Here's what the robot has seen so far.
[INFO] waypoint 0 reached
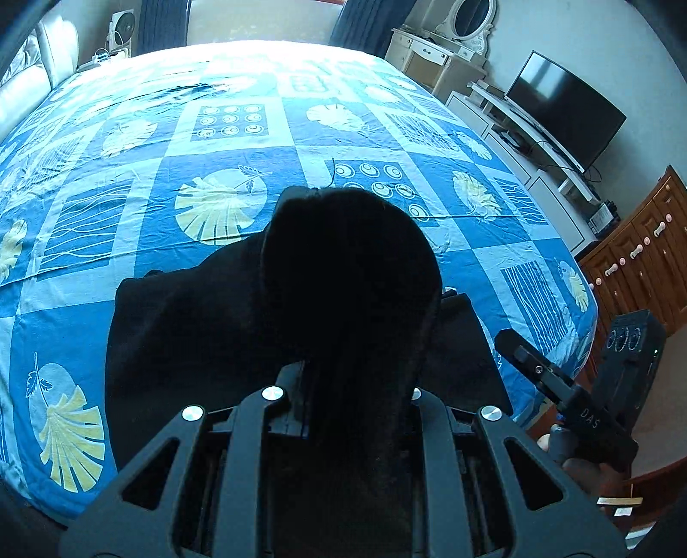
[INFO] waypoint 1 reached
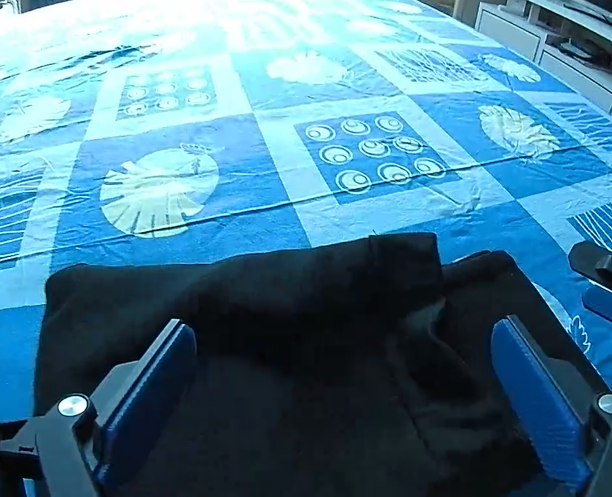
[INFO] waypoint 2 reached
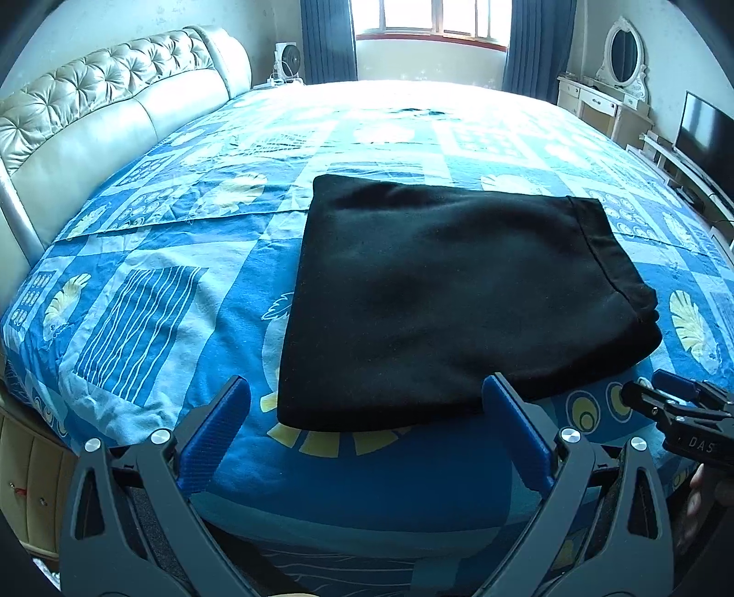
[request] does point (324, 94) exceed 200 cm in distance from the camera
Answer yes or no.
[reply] No.
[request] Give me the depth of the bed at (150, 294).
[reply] 24.4 cm.
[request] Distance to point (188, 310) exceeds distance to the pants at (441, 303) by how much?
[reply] 6.1 cm.
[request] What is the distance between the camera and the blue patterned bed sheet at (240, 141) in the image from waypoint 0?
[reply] 37.6 cm.
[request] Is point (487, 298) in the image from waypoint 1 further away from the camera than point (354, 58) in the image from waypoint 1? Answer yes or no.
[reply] No.
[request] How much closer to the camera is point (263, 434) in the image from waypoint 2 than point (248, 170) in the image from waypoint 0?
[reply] 18.6 cm.
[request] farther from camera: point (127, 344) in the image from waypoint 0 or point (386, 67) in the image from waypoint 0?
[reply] Point (386, 67) in the image from waypoint 0.
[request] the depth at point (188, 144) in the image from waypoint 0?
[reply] 34.4 cm.
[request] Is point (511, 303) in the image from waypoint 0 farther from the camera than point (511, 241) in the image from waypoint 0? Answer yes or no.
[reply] No.
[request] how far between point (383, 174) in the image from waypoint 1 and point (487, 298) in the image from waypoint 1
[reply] 18.8 cm.
